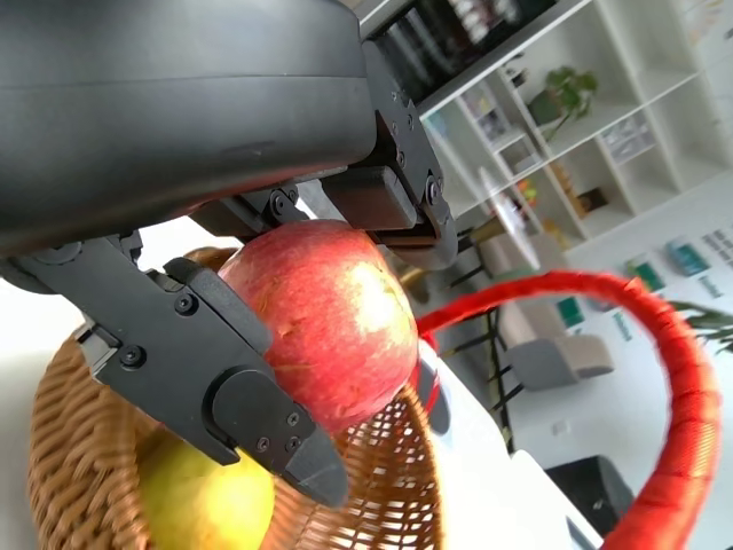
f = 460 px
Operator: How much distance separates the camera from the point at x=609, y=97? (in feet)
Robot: 10.5 ft
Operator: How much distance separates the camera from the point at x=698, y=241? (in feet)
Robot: 9.5 ft
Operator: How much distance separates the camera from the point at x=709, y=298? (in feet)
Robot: 8.5 ft
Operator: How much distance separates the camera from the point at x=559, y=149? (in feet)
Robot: 10.6 ft
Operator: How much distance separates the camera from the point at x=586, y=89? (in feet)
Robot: 10.4 ft
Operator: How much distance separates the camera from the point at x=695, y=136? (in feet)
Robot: 10.5 ft
